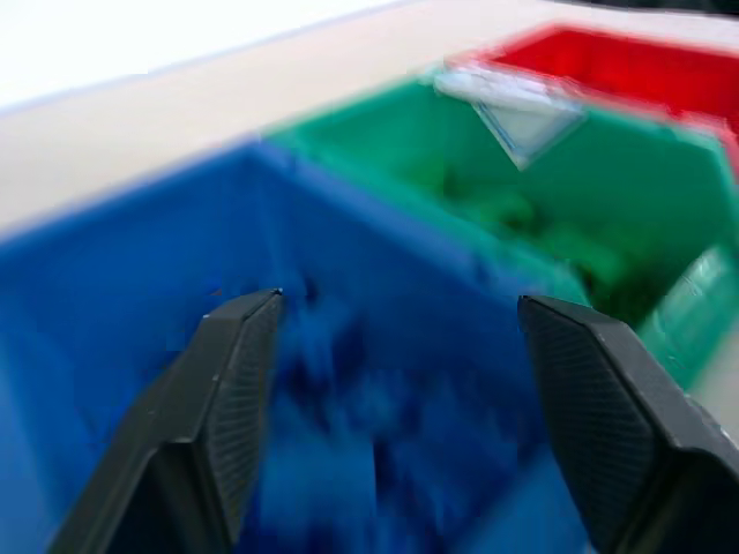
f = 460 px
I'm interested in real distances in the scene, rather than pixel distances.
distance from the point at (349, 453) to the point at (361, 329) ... 2.1 inches
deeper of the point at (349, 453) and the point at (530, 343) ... the point at (349, 453)
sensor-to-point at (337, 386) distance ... 7.1 inches
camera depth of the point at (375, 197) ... 6.5 inches
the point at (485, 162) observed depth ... 10.4 inches
